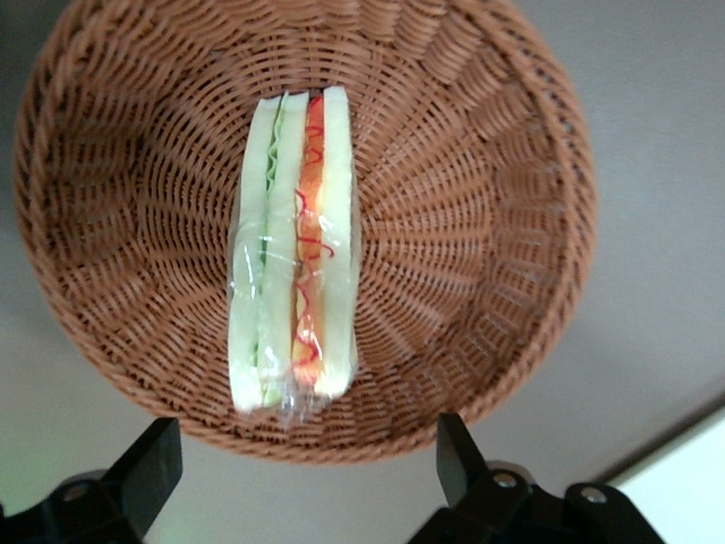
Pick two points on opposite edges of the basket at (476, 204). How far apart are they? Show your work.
Real size ≈ 28.9 cm
Opposite edges: (20, 231), (595, 231)
Size in the image = 595 - 20 = 575 px
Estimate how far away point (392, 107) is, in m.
0.233
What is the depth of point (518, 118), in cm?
21.3
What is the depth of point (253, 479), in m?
0.376
